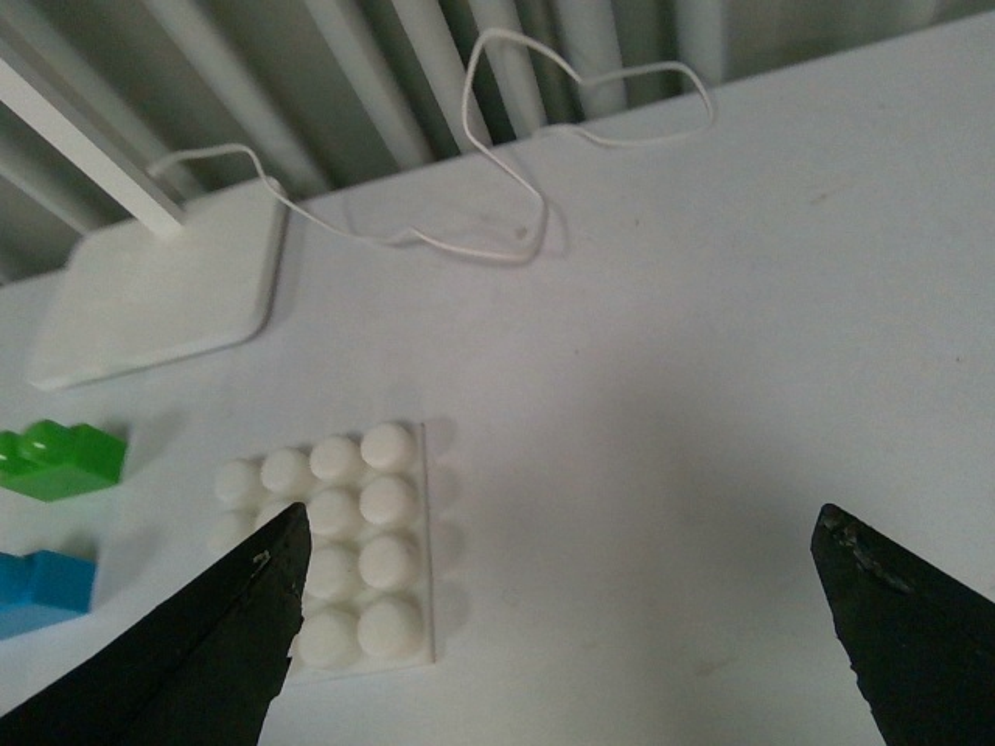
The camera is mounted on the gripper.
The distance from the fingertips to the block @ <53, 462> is 397 millimeters.
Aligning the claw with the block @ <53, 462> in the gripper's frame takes 283 millimeters left and 164 millimeters down.
